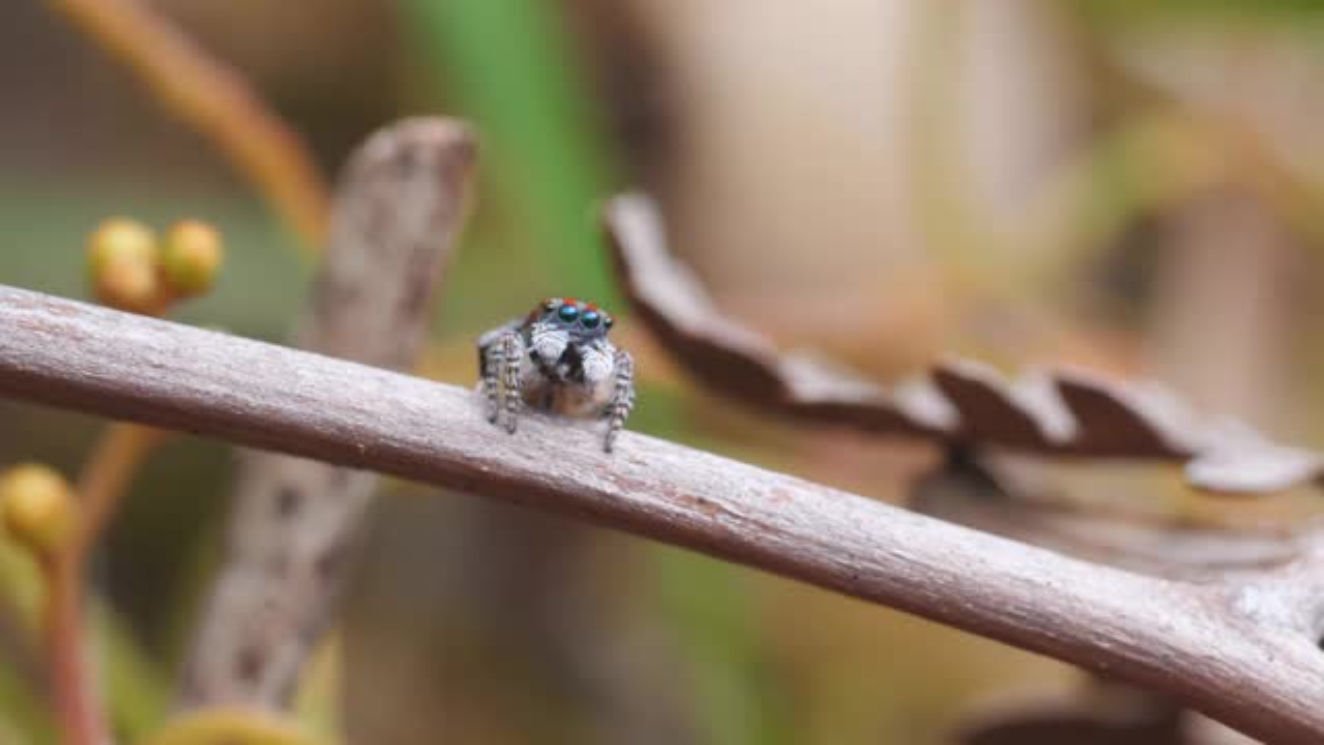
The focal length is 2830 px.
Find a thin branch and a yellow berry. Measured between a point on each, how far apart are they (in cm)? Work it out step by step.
Thin branch: at (309, 493), depth ≈ 8.5 cm
Yellow berry: at (125, 265), depth ≈ 7.4 cm
Difference across the image ≈ 0.7 cm
Depth difference = 8.5 - 7.4 = 1.1 cm
Distance = √(difference across the image² + depth difference²) = √(0.7² + 1.1²) = 1.3 cm
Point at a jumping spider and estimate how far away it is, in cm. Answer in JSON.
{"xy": [557, 367], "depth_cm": 7.3}
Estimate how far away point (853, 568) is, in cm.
6.5
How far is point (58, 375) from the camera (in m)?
0.062
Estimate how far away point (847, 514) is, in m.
0.066
